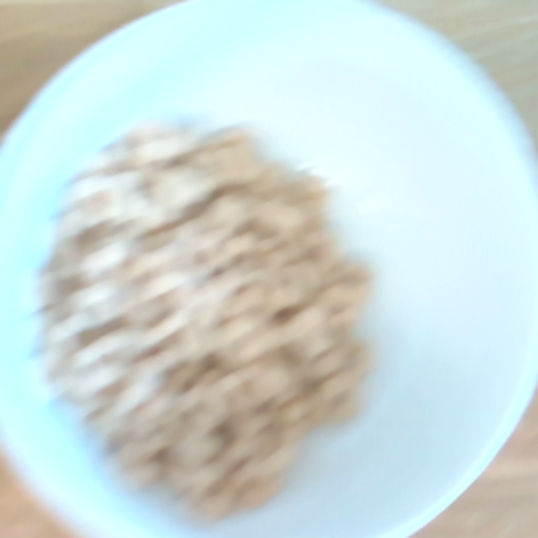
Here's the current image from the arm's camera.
- the cereal distance from lens: 0.32 m
- estimated width of the cereal: 0.10 m
